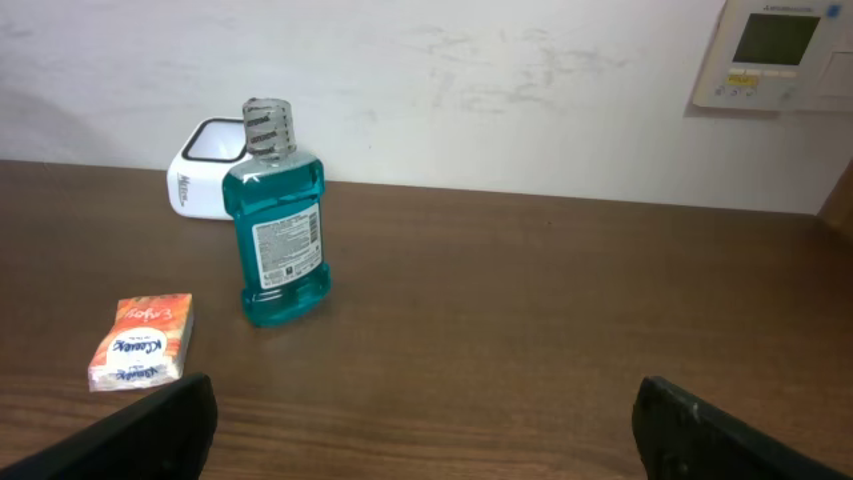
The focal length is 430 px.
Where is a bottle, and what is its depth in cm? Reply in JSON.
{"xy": [273, 186], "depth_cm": 30.5}
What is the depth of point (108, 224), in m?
0.486
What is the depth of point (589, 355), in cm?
34.9
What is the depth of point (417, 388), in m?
0.309
